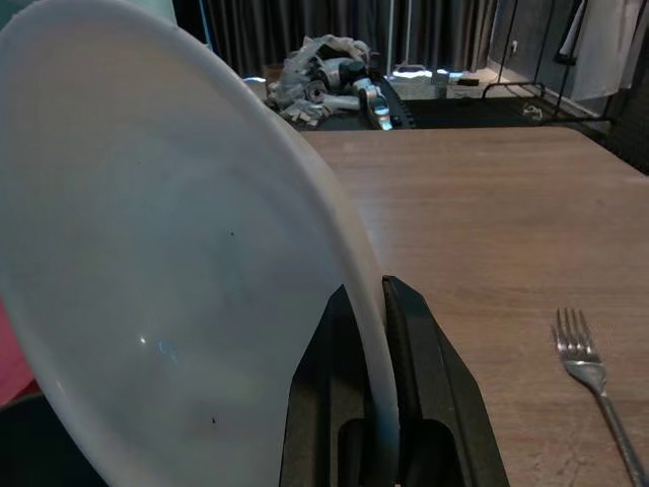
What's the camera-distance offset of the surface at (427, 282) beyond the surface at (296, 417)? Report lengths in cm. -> ~27.9cm
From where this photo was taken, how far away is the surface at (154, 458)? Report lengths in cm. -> ~14.3cm
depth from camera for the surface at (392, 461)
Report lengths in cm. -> ~7.0cm
